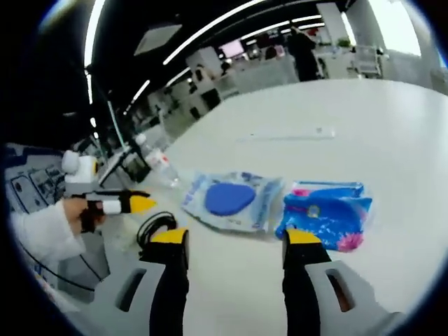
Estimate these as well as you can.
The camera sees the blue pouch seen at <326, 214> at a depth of 167 mm.
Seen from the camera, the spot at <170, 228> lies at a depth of 277 mm.
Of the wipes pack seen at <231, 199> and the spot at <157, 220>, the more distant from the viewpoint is the spot at <157, 220>.
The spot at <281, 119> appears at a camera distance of 442 mm.
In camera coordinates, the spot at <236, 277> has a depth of 161 mm.
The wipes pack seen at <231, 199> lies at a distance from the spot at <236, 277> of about 138 mm.
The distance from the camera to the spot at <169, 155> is 635 mm.
